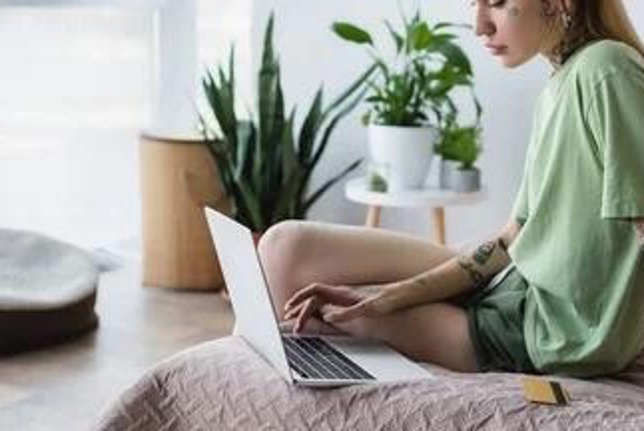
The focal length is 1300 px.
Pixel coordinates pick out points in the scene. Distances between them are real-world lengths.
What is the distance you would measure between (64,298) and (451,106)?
1.16 m

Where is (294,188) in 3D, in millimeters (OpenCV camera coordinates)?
(-82, -79, 3812)

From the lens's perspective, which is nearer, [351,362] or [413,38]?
[351,362]

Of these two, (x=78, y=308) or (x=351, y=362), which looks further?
(x=78, y=308)

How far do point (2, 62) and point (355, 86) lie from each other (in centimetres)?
107

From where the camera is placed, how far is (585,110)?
167 cm

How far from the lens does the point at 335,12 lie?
13.5 feet

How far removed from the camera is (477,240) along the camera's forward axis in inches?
99.3

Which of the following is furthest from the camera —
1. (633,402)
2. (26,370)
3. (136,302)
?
(136,302)

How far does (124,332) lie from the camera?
11.6 feet

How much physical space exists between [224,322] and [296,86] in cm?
97

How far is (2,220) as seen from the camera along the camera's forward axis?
3965 millimetres

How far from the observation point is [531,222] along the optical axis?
5.91 feet

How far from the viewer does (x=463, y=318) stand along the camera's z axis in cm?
190

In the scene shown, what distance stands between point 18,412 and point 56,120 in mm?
1419

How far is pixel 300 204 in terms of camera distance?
3.94 metres

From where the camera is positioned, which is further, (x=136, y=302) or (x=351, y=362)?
(x=136, y=302)

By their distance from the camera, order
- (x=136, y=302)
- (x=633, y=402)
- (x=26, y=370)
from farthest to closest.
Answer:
(x=136, y=302)
(x=26, y=370)
(x=633, y=402)

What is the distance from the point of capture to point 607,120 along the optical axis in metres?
1.61

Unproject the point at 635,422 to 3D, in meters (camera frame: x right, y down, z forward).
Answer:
(0.36, 0.24, 1.49)

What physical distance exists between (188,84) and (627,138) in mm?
3146

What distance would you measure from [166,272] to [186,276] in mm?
68

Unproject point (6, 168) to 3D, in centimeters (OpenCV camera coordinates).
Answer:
(-95, -14, 395)
